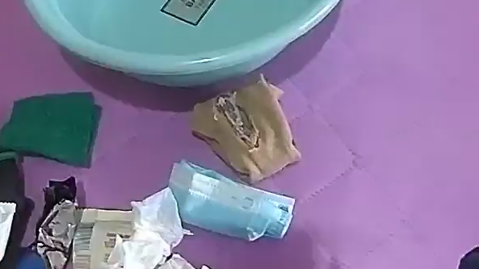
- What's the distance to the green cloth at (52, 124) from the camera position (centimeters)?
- 37.6 centimeters
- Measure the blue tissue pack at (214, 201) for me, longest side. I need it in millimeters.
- 89 millimeters
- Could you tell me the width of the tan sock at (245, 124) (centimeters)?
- 5.6 centimeters
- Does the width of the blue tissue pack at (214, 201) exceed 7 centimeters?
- no
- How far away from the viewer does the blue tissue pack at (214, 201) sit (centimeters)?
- 33.3 centimeters
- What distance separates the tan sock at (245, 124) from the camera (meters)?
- 0.351 meters
